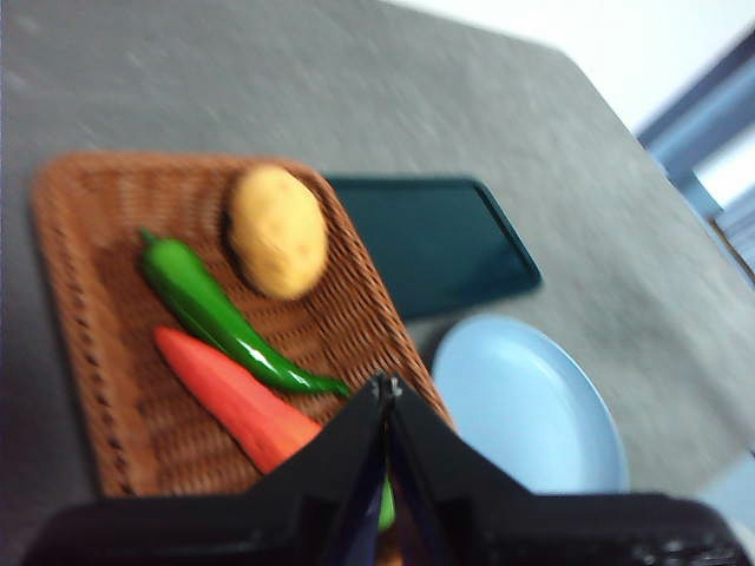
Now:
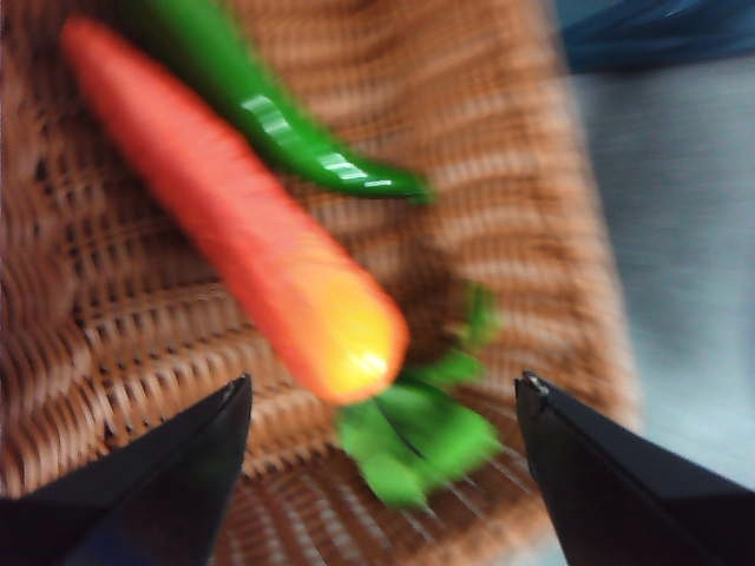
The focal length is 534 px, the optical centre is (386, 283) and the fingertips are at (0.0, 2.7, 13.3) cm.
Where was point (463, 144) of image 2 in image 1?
[362, 360]
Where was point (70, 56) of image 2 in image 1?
[158, 343]
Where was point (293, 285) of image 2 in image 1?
[289, 436]
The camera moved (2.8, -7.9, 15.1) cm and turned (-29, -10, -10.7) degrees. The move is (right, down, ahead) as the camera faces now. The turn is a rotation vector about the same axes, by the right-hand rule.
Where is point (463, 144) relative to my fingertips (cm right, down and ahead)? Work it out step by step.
Match in image 1: (362, 360)
Lens distortion: small
With the camera's turn undone = (362, 360) rotated by (29, 10, 10.7) degrees = (471, 84)
Disparity in y = 84 - 144 = -60 px
Pixels from centre = 84 - 283 = -199 px
Depth = (focal length * move down - pixels from centre * move ahead) / disparity = (534 * (-7.9) - (-199) * 15.1) / (-60) = (-4218.6 - (-3004.9)) / (-60) = -1213.7 / (-60) = 20.2 cm
Right of the camera = (x - centre x) * depth / focal length = (463 - 386) * 20.2 / 534 = 2.9 cm
Down from the camera = (y - centre y) * depth / focal length = (144 - 283) * 20.2 / 534 = -5.3 cm
From the fingertips = (right, down, depth) - fingertips = (2.9, -5.3, 20.2) - (0.0, 2.7, 13.3) = (2.9, -8.0, 6.9) cm
Is that point where the fingertips would close? no
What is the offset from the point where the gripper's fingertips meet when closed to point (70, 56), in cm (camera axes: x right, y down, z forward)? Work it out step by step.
Match in image 1: (158, 343)
Lens distortion: small
With the camera's turn undone = (158, 343) rotated by (29, 10, 10.7) degrees = (266, 28)
Disparity in x = 266 - 70 = 196 px
Pixels from centre = 266 - 386 = -120 px
Depth = (focal length * move right - pixels from centre * move ahead) / disparity = (534 * 2.8 - (-120) * 15.1) / 196 = (1495.2 - (-1812)) / 196 = 3307.2 / 196 = 16.9 cm
Right of the camera = (x - centre x) * depth / focal length = (70 - 386) * 16.9 / 534 = -10.0 cm
Down from the camera = (y - centre y) * depth / focal length = (56 - 283) * 16.9 / 534 = -7.2 cm
From the fingertips = (right, down, depth) - fingertips = (-10.0, -7.2, 16.9) - (0.0, 2.7, 13.3) = (-10.0, -9.9, 3.6) cm
Is that point where the fingertips would close? no
